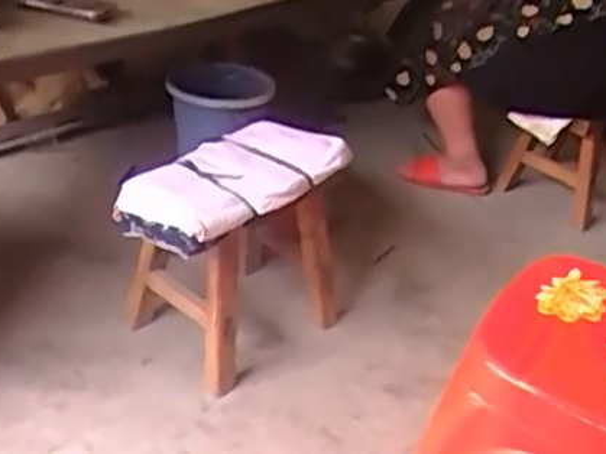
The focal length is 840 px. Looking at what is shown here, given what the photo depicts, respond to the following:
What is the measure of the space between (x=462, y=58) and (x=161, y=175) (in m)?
1.00

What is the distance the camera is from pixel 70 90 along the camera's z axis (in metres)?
2.40

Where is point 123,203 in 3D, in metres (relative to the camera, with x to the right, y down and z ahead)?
(-0.289, -0.039, 1.366)

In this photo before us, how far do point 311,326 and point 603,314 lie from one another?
2.370 feet

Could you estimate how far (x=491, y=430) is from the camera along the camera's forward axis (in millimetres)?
931

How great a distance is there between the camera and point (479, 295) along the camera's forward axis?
5.043ft

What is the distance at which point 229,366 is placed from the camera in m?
1.49

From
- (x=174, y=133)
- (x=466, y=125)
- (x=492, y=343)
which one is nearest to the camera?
(x=492, y=343)

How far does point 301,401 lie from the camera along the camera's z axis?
1475 mm

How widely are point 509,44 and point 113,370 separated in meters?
1.25

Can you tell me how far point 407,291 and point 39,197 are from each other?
991 millimetres

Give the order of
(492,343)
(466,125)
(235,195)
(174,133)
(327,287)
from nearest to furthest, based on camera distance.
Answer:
(492,343) → (235,195) → (327,287) → (174,133) → (466,125)

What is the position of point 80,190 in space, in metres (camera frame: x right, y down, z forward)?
(-0.554, -0.092, 2.111)

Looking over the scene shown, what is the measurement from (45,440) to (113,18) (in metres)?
0.73

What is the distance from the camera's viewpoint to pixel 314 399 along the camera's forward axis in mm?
1472

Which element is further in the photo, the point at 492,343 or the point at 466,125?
the point at 466,125

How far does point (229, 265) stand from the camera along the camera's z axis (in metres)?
1.47

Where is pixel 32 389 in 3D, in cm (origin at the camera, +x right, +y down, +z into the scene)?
(-46.1, 27.8, 144.9)

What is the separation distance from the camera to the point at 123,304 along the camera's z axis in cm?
166.0

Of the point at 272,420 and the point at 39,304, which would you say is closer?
the point at 272,420

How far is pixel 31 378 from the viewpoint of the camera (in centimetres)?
146.7

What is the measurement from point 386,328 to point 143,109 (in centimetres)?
81.2

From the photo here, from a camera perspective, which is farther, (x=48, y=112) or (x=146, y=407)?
(x=48, y=112)
